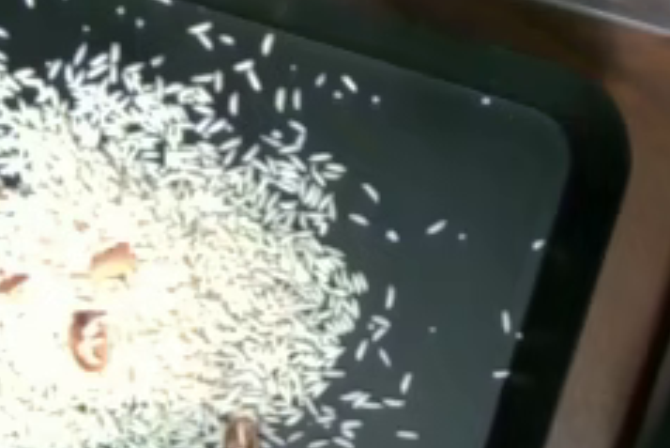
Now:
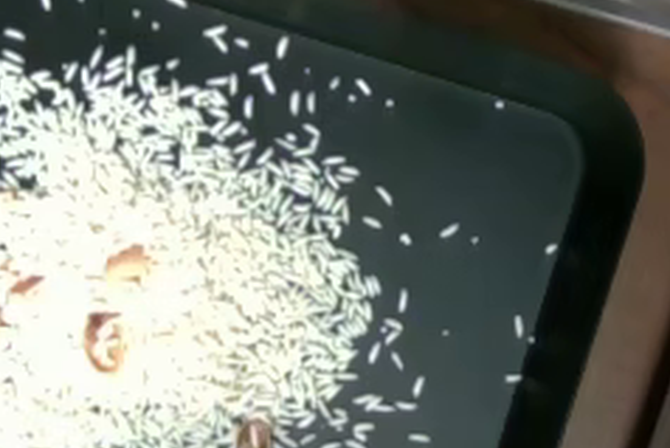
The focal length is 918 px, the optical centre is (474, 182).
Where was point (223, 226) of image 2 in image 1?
[209, 224]
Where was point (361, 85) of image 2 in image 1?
[347, 82]
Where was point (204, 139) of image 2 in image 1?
[189, 136]
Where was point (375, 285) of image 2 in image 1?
[362, 282]
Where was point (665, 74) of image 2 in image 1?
[651, 69]
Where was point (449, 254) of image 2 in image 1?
[435, 251]
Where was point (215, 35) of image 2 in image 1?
[200, 32]
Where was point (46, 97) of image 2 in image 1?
[30, 94]
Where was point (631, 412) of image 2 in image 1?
[619, 408]
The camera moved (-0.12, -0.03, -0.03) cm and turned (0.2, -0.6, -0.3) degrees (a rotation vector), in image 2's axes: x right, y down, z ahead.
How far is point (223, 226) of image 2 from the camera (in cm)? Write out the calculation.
Same point in image 1: (209, 224)
Lens distortion: small
Corrected for the turn = (209, 224) rotated by (-0.2, 0.6, 0.3) degrees = (219, 226)
Disparity in x = 219 - 223 = -4 px, too small to triangulate
Depth by eye: about 28.2 cm
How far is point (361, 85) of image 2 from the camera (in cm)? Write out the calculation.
Same point in image 1: (347, 82)
Lens distortion: small
Corrected for the turn = (347, 82) rotated by (-0.2, 0.6, 0.3) degrees = (357, 85)
Disparity in x = 357 - 361 = -4 px, too small to triangulate
Depth by eye: about 28.3 cm
